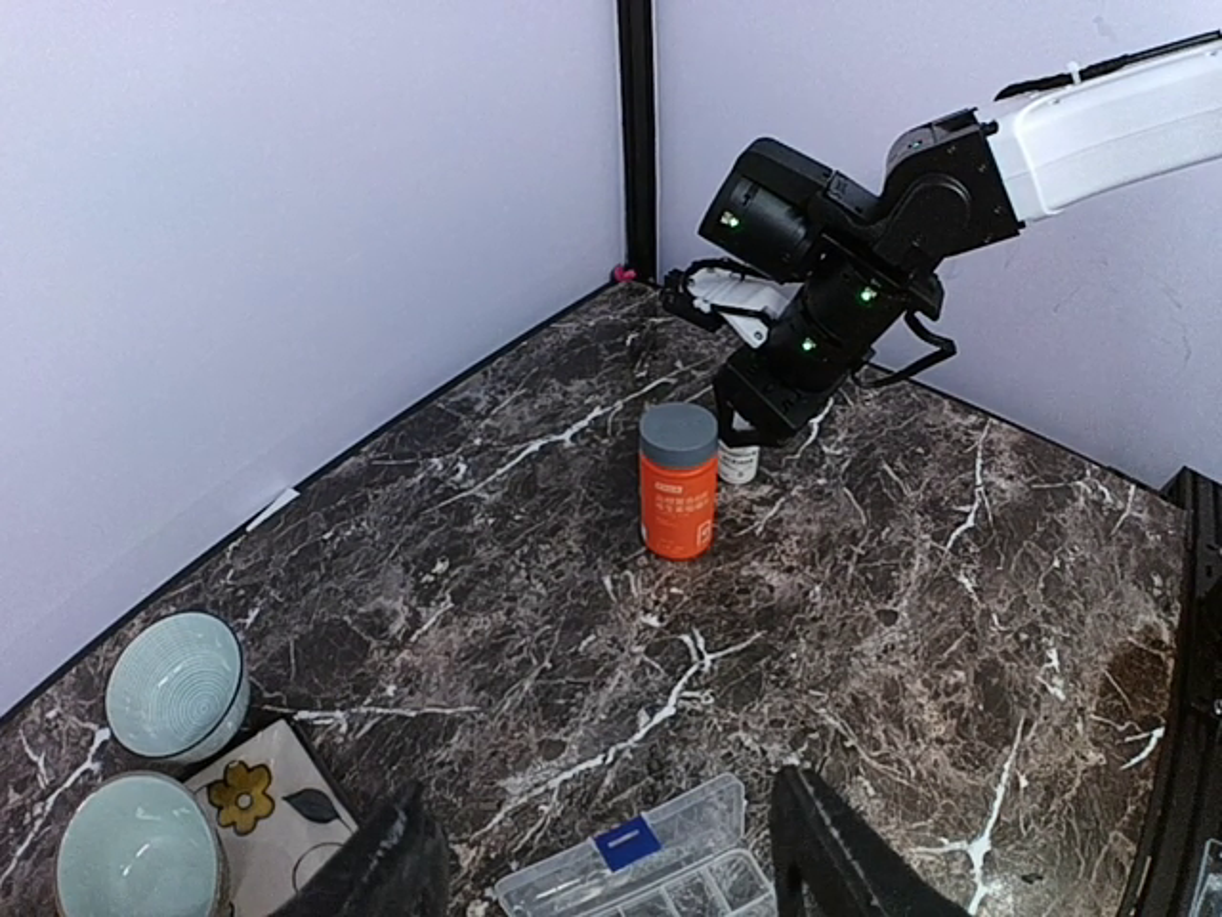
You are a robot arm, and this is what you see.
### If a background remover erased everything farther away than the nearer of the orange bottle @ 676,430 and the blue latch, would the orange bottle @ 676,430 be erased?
yes

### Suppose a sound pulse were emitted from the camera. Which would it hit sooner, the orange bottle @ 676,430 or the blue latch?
the blue latch

